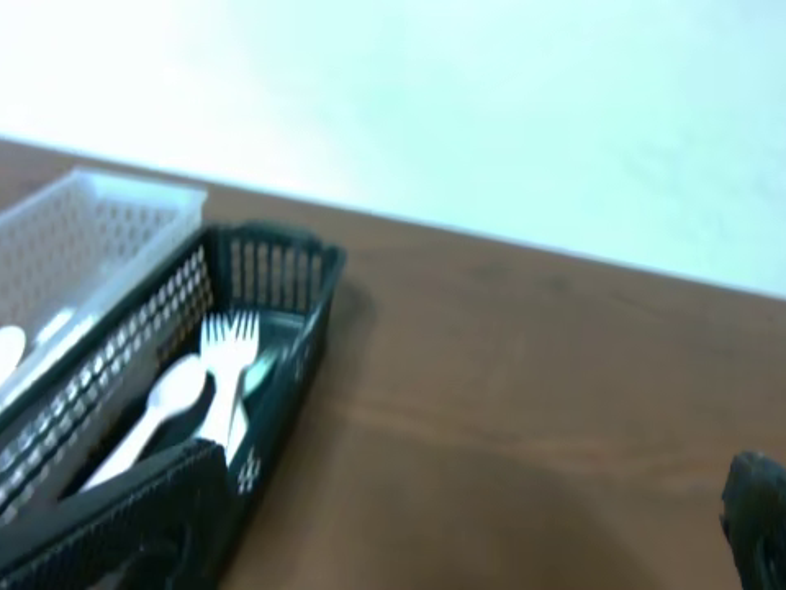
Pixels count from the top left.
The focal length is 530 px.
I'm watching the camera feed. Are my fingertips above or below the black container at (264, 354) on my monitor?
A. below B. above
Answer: A
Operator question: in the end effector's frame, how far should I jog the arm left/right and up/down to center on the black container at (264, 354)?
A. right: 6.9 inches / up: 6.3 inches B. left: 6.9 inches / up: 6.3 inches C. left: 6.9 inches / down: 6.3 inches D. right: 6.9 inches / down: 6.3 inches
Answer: C
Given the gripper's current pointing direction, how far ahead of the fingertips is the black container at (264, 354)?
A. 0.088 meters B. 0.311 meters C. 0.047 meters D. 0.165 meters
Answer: B
